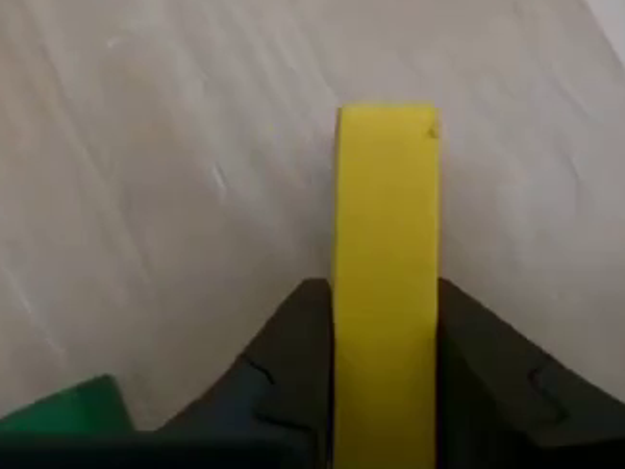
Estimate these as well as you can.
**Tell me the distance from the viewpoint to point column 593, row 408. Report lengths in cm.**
6.4 cm

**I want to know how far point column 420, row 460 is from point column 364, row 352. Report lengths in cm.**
1.5 cm

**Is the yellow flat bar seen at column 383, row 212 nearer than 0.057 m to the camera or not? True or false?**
false

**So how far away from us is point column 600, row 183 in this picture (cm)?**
10.6 cm

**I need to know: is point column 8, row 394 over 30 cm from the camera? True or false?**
false

